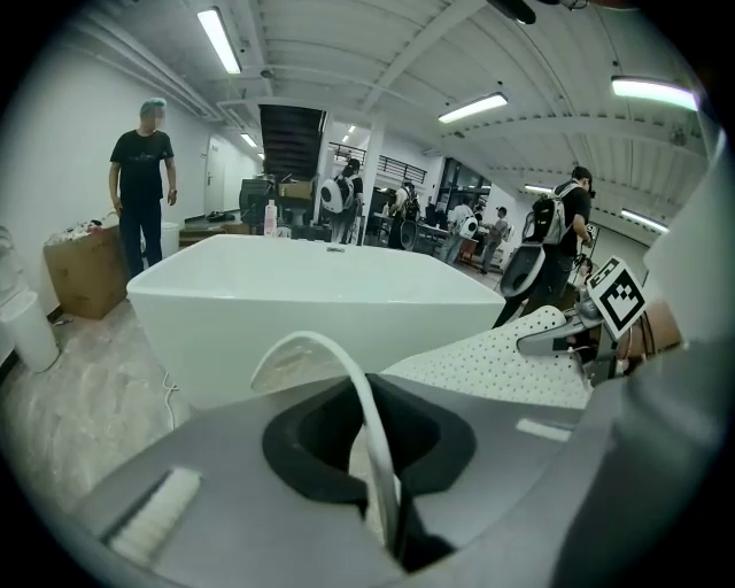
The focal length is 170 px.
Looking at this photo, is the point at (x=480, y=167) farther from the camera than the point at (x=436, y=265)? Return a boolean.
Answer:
True
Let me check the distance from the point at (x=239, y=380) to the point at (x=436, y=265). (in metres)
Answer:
1.25 meters
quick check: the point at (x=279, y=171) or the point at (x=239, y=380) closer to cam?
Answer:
The point at (x=239, y=380)
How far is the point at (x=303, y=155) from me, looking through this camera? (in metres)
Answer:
3.69 meters
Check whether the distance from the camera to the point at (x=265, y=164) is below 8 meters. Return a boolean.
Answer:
True
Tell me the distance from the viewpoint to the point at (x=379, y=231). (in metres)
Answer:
4.00 meters
